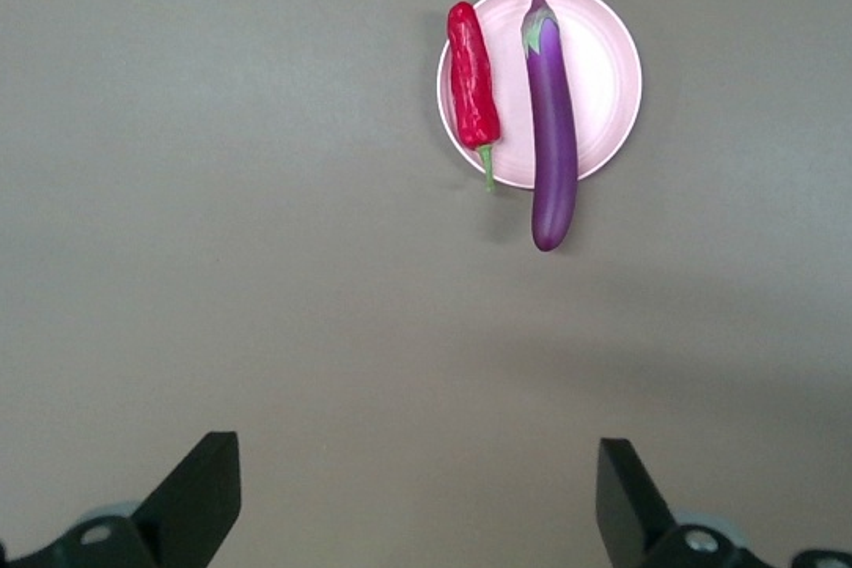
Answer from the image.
end effector aim correction toward the purple eggplant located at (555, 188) - right 0.100 meters and up 0.077 meters
end effector aim correction toward the red chili pepper - right 0.029 meters and up 0.132 meters
the purple eggplant depth from viewpoint - 0.562 meters
the red chili pepper depth - 0.578 meters
